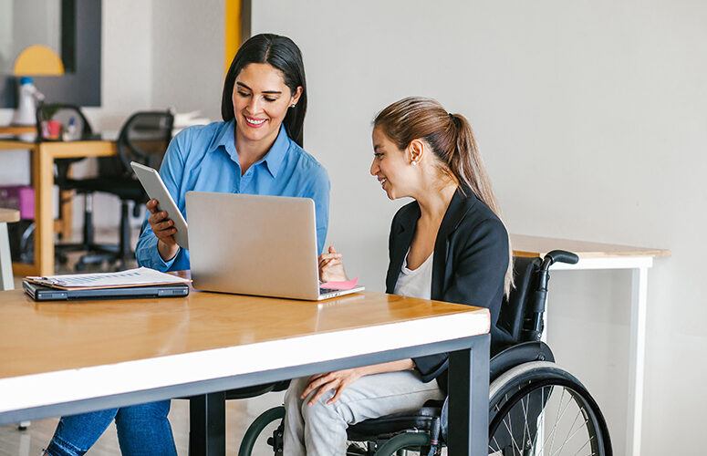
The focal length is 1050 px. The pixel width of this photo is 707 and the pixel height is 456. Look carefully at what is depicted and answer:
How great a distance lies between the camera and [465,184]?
7.39ft

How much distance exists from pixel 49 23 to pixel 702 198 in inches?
236

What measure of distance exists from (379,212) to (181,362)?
7.33 ft

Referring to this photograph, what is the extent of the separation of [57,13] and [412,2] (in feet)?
16.2

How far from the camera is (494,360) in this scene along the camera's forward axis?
210 centimetres

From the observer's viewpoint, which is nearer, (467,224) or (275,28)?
(467,224)

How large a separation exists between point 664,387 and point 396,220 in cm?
100

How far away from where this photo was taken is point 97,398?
1315 millimetres

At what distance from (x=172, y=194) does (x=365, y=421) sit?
0.80m

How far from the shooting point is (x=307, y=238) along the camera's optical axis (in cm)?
183

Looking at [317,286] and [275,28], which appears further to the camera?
[275,28]

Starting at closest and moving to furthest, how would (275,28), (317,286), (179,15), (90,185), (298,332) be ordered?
(298,332)
(317,286)
(275,28)
(90,185)
(179,15)

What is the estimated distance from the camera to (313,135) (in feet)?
12.6

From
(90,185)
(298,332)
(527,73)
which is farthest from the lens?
(90,185)

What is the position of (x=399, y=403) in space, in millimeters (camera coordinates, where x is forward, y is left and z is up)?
(2064, -89, -344)

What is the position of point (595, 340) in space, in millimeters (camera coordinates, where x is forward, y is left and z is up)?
(3027, -695, -324)

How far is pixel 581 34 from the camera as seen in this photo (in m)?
2.97

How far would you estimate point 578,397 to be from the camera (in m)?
2.26

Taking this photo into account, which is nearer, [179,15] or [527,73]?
[527,73]

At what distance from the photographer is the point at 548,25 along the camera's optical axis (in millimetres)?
3051

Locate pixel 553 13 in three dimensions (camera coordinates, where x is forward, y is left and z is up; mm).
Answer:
(3037, -576, 619)

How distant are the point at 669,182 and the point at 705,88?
0.26 m

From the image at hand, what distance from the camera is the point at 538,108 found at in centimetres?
309
